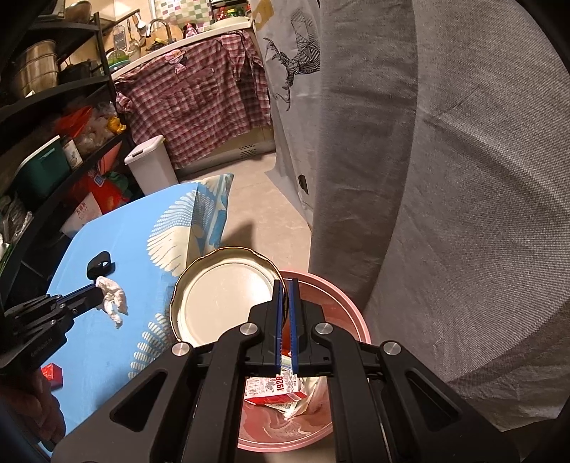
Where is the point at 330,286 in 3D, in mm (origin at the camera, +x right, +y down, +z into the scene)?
(59, 69, 279)

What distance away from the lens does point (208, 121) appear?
102.0 cm

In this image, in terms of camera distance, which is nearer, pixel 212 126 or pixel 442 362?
pixel 442 362

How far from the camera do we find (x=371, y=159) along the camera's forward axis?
0.213 meters

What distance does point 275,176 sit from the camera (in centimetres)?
107.0

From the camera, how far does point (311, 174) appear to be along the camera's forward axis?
1.615ft

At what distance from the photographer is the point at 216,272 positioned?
0.141m

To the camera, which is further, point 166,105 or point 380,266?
point 166,105

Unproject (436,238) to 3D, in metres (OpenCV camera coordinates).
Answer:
(0.133, 0.005, 0.159)

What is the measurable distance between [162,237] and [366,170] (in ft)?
1.145

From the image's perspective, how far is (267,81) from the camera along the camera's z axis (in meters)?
0.908

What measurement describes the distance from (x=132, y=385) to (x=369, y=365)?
3.12 inches

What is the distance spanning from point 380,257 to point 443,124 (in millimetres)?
208

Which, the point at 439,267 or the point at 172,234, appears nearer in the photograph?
the point at 439,267

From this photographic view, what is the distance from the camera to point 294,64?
1.013 ft

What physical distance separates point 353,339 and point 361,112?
0.208m

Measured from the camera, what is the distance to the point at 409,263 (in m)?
0.212

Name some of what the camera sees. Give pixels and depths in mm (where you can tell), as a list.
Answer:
- grey curtain [445, 178]: 132 mm
- pink basin [351, 313]: 253 mm
- small red box [52, 374]
- round jar lid [223, 296]: 131 mm
